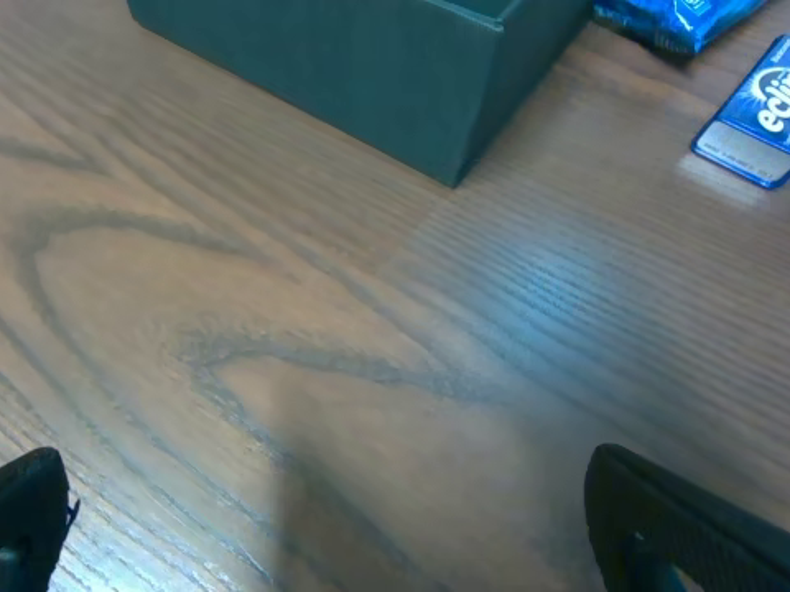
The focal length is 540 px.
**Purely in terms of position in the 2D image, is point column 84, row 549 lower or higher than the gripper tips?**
lower

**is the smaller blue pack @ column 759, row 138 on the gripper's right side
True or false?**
true

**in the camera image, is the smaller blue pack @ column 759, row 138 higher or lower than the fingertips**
higher

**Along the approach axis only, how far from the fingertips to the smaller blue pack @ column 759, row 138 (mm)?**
approximately 160 millimeters

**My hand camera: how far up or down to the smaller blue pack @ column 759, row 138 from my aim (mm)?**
38 millimeters up

